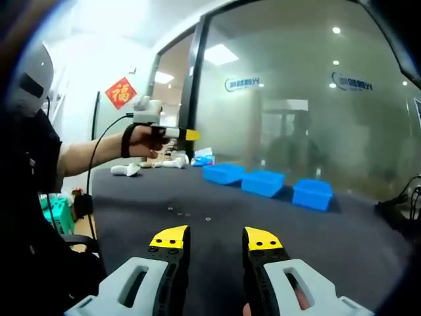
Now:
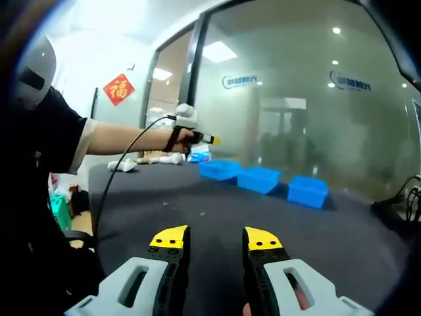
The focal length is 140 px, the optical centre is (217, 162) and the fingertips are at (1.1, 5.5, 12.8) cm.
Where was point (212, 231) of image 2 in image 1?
[215, 233]
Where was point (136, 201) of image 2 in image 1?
[139, 204]
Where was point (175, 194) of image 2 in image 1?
[179, 198]
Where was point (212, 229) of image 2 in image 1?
[214, 231]
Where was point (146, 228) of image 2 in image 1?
[149, 231]
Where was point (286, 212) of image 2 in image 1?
[291, 215]
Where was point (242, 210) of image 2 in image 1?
[246, 214]
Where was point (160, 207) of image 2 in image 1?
[164, 211]
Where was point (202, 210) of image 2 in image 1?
[207, 215]
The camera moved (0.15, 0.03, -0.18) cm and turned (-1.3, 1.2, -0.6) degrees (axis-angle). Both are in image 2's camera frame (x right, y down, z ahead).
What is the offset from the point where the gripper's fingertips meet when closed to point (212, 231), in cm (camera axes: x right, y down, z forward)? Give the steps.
In image 1: (215, 233)
Lens distortion: small
With the camera's turn undone = (215, 233) rotated by (1.3, -1.2, 0.6) degrees = (211, 229)
Shift in y = 229 - 231 = -2 px, too small to triangulate
Depth ~ 21.4 cm
Right of the camera ~ -0.8 cm
Down from the camera ~ 11.6 cm
From the fingertips = (right, down, depth) - fingertips = (-0.8, 11.6, 21.4) - (1.1, 5.5, 12.8) = (-1.9, 6.1, 8.6) cm
If I closed now, would that point be between the fingertips? no
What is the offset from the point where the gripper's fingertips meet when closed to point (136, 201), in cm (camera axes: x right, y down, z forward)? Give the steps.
In image 1: (139, 204)
Lens distortion: too large to triangulate
Depth ~ 27.6 cm
Right of the camera ~ -18.8 cm
Down from the camera ~ 9.0 cm
From the fingertips = (right, down, depth) - fingertips = (-18.8, 9.0, 27.6) - (1.1, 5.5, 12.8) = (-19.9, 3.5, 14.8) cm
If I closed now, would that point be between the fingertips? no
